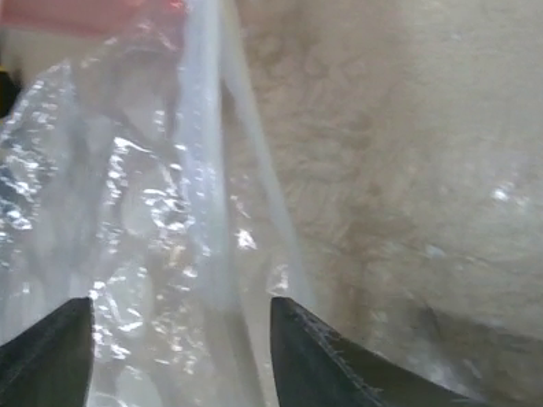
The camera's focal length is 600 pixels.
- the point at (420,307) depth from viewpoint: 157 mm
- farther target (the point at (11,347), the point at (292,210)): the point at (292,210)
- the point at (351,181) depth (from camera): 173 mm
- farther from viewpoint the point at (370,303) vs the point at (486,60): the point at (370,303)
- straight-line distance the point at (292,210) to the point at (351,181): 24 mm
